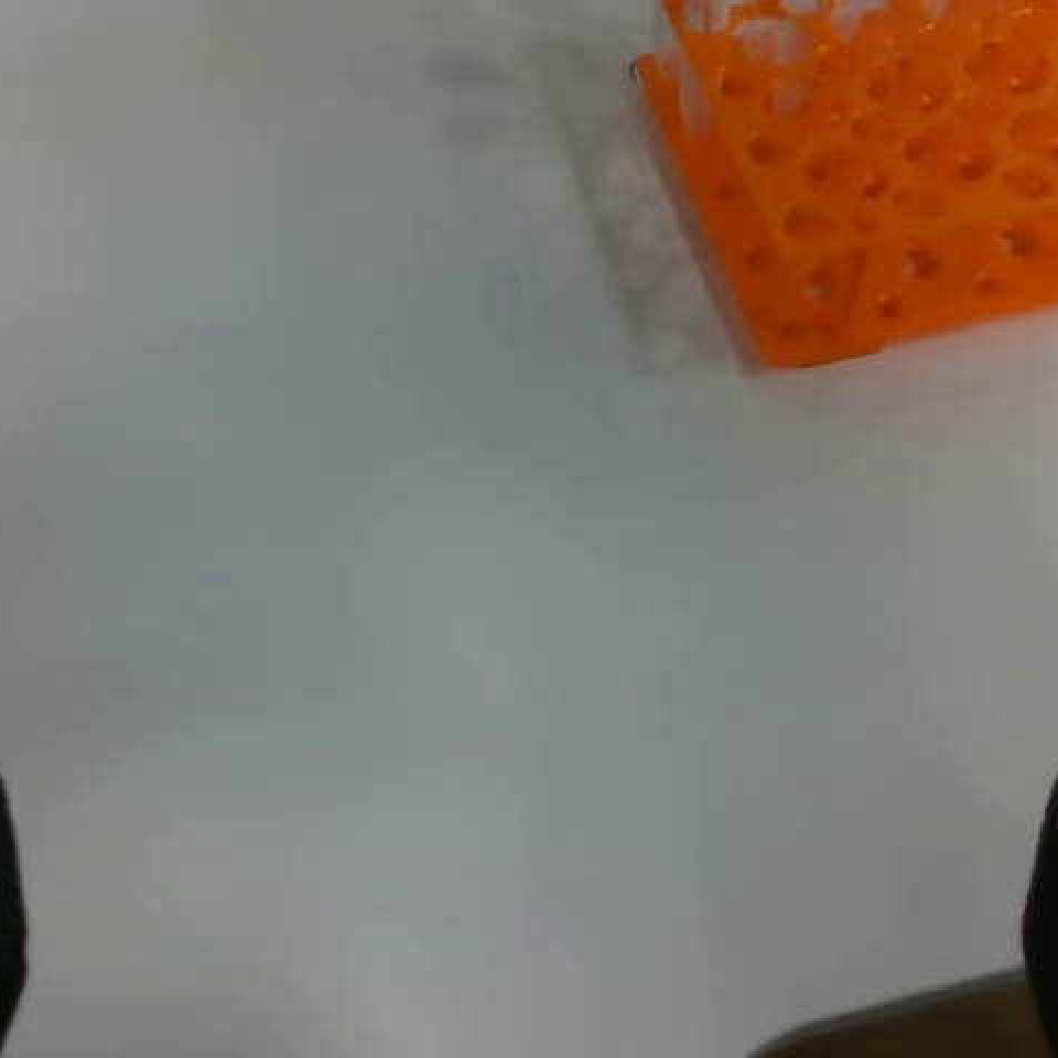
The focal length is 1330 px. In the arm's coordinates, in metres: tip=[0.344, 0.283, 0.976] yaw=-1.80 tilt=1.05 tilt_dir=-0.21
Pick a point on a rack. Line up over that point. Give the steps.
Rack: pixel (920, 179)
Where the gripper would land: below the picture
Error right in the picture: about 0.141 m
Error up in the picture: about 0.327 m
Picture right, in the arm's axes = (cos(yaw), sin(yaw)) = (cos(-1.80), sin(-1.80)) = (-0.227, -0.974)
Picture up, in the arm's axes = (-sin(yaw), cos(yaw)) = (0.974, -0.227)
Move = error right * picture right + error up * picture up = 0.141 * (-0.227, -0.974) + 0.327 * (0.974, -0.227) = (0.286, -0.212) m
Target = tip + move = (0.344, 0.283) + (0.286, -0.212) = (0.630, 0.071) m
Distance to move = sqrt(0.286^2 + (-0.212)^2) = 0.356 m
Lined up before the move (within 0.02 m)? 0.356 >= 0.02, so no
